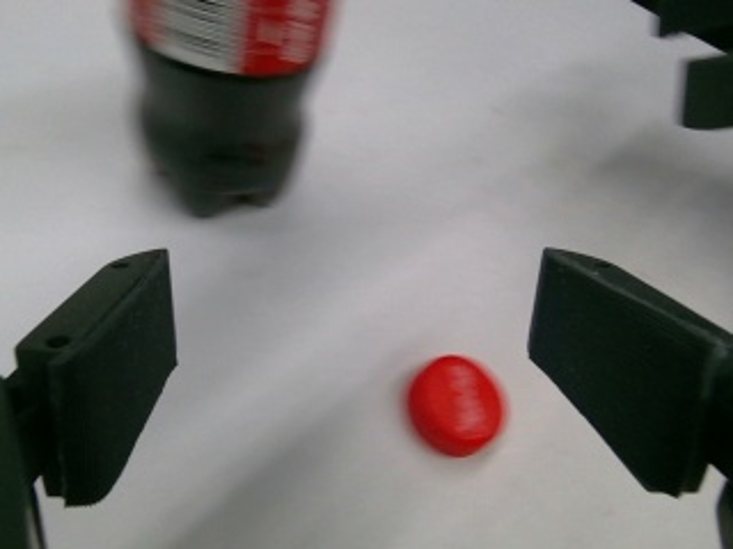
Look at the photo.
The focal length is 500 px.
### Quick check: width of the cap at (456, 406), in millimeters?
Around 31 millimeters

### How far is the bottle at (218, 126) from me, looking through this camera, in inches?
Around 6.1 inches

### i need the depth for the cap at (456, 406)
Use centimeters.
Around 15.8 centimeters

